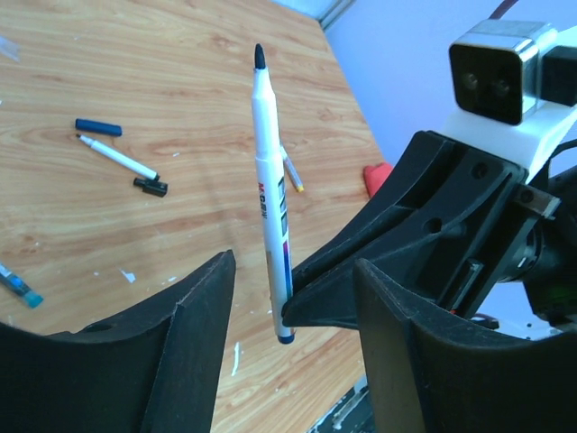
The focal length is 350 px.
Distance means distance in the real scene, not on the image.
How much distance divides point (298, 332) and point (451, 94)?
23.91 inches

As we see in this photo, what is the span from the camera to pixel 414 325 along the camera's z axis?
0.08 m

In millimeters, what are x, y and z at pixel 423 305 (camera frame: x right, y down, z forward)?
(34, 23, 93)

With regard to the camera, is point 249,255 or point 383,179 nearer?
point 249,255

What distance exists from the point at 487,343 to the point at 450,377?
1.7 centimetres

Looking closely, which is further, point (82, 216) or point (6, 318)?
point (82, 216)

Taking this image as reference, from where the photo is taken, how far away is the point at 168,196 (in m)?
0.39

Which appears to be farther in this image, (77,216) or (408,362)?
(77,216)

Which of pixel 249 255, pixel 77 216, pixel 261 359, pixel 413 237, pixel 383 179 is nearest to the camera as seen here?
pixel 413 237

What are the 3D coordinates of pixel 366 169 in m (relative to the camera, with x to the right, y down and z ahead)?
(0.145, -0.101, 0.708)

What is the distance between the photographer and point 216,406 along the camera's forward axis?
1.097ft

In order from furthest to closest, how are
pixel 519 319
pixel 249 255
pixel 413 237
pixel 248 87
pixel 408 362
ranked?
pixel 519 319
pixel 248 87
pixel 249 255
pixel 413 237
pixel 408 362

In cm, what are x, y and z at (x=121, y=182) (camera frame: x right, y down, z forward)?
(-17.7, -3.8, 35.8)

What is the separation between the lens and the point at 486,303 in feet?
2.56

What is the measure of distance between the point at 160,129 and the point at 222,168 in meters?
0.09

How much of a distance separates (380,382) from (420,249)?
95 mm

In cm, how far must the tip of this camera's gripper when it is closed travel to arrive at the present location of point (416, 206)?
7.8

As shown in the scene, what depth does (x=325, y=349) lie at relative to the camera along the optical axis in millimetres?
459

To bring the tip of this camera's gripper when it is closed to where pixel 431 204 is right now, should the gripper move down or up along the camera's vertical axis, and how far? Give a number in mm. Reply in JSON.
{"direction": "up", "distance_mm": 26}

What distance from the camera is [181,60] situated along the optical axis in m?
0.48

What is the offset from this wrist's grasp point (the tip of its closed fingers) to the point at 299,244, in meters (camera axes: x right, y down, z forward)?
(0.009, 0.016, 0.354)

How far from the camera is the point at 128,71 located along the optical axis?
416 mm

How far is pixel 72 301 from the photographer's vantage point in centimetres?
28.9

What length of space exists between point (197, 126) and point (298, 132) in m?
0.21

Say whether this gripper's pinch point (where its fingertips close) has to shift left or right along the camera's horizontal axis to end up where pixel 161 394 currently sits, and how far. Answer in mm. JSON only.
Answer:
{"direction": "left", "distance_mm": 25}

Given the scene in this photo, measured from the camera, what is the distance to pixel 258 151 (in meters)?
0.12

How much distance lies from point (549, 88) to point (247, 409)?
0.36 m
